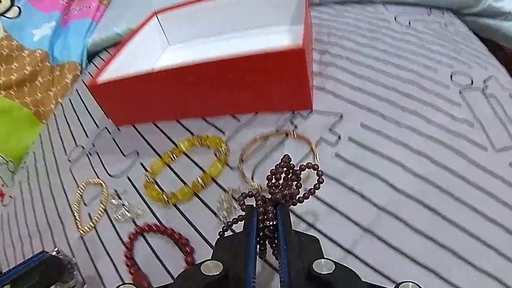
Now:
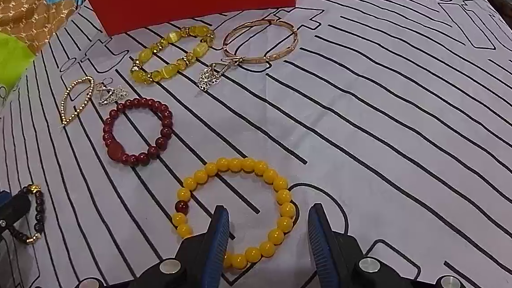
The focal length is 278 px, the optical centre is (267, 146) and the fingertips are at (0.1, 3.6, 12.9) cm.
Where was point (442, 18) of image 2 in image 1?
[464, 114]
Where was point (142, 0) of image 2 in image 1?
[149, 98]
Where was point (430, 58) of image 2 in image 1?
[452, 176]
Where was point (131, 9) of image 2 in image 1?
[138, 105]
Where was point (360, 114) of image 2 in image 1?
[381, 258]
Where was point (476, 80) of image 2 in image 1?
[495, 196]
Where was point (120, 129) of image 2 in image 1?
[141, 255]
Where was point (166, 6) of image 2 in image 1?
[175, 105]
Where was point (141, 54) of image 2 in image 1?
[153, 165]
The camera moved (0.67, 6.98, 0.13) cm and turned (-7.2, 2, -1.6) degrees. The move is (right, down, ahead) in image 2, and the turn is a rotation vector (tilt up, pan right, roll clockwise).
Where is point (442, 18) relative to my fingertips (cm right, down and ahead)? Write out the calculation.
Match in image 1: (464, 114)
Lens distortion: too large to triangulate
Estimated depth ≈ 20.0 cm
Right of the camera ≈ 16.3 cm
Down from the camera ≈ -11.9 cm
From the fingertips = (right, down, depth) − fingertips = (16.3, -11.9, 20.0) − (0.1, 3.6, 12.9) = (16.2, -15.5, 7.1) cm
If I closed now, would that point be between the fingertips? no
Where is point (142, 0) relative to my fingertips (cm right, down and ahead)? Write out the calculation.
Match in image 1: (149, 98)
Lens distortion: too large to triangulate
Estimated depth ≈ 23.5 cm
Right of the camera ≈ -12.8 cm
Down from the camera ≈ -15.0 cm
From the fingertips = (right, down, depth) − fingertips = (-12.8, -15.0, 23.5) − (0.1, 3.6, 12.9) = (-12.9, -18.6, 10.6) cm
If I closed now, would that point be between the fingertips? no
